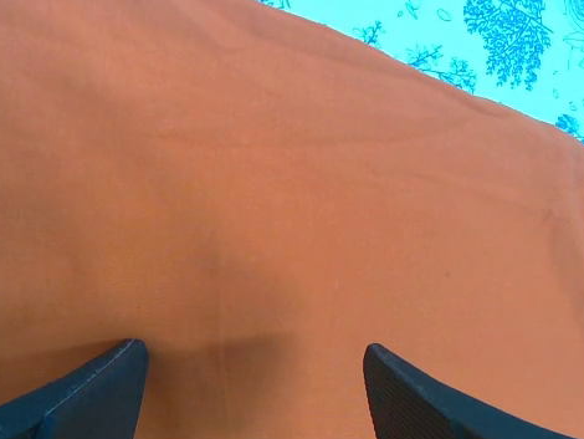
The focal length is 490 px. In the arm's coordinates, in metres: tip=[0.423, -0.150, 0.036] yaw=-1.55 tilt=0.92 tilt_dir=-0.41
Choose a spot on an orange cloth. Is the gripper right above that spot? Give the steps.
Orange cloth: at (194, 173)
Where the gripper would land: (225, 343)
Gap right in the image ≈ -0.011 m
Gap up in the image ≈ 0.055 m
Image right, in the arm's axes = (cos(yaw), sin(yaw)) = (cos(-1.55), sin(-1.55)) = (0.021, -1.000)
Image up, in the arm's axes = (-sin(yaw), cos(yaw)) = (1.000, 0.021)
Move = gap right × image right + gap up × image up = -0.011 × (0.021, -1.000) + 0.055 × (1.000, 0.021) = (0.055, 0.012) m
Target = tip + move = (0.423, -0.150) + (0.055, 0.012) = (0.478, -0.138) m
Distance to move = √(0.055² + 0.012²) = 0.056 m
Lined up (within 0.02 m)? 0.056 ≥ 0.02, so no
